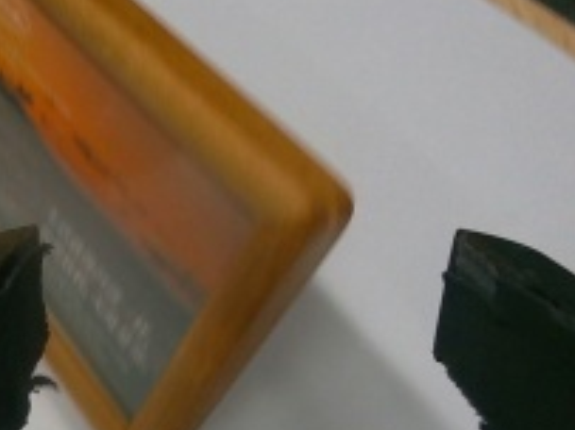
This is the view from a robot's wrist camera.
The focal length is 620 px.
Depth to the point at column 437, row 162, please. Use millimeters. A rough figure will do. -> 319 millimeters
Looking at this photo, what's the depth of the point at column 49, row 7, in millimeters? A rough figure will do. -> 173 millimeters
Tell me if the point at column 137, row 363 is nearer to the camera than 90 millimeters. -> No
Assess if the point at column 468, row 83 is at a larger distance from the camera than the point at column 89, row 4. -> Yes
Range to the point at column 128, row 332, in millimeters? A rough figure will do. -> 181 millimeters
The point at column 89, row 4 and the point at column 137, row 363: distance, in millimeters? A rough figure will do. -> 105 millimeters
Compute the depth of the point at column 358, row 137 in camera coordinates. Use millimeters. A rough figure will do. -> 319 millimeters
